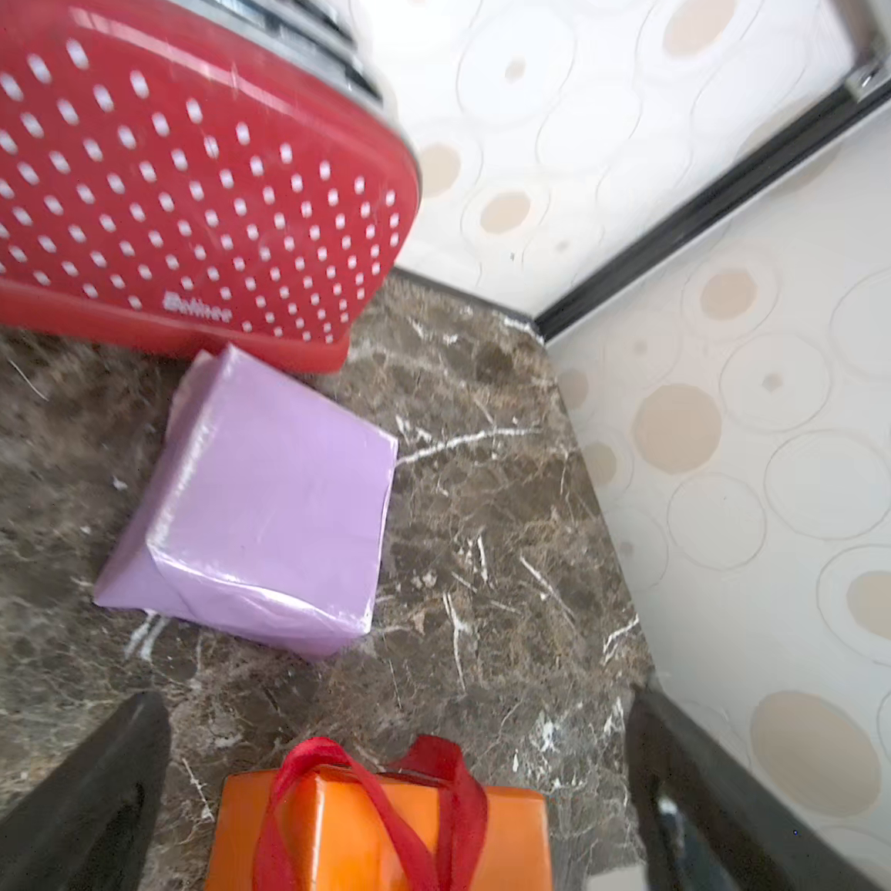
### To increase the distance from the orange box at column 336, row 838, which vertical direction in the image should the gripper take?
up

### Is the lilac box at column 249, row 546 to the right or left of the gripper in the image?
left

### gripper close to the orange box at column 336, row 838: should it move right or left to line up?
left

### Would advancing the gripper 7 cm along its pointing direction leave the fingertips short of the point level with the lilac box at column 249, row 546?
yep

